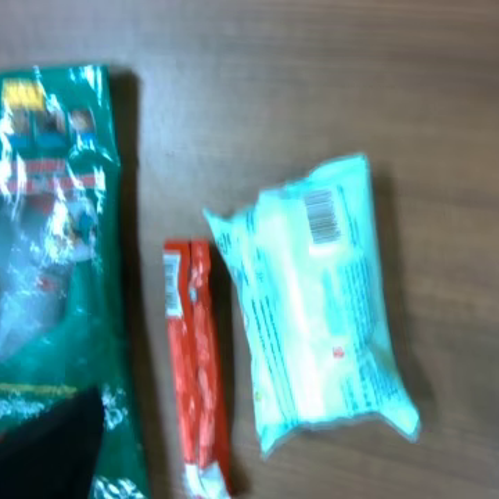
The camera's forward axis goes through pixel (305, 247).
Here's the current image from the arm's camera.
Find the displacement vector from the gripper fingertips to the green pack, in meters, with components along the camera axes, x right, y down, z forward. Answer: (-0.153, -0.085, 0.143)
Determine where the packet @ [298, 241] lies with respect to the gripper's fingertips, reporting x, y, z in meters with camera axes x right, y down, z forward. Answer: (-0.002, -0.037, 0.098)
